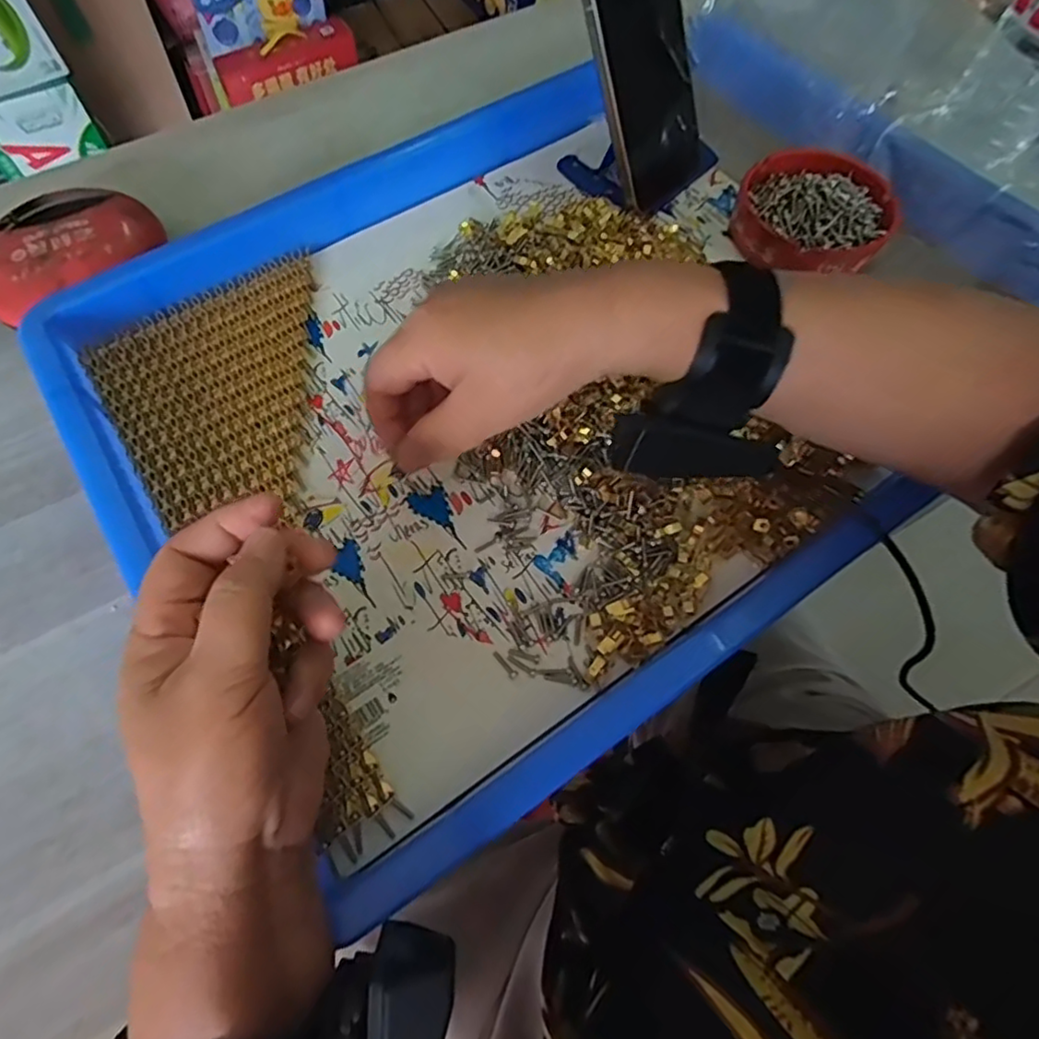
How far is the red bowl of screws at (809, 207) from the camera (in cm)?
41.3
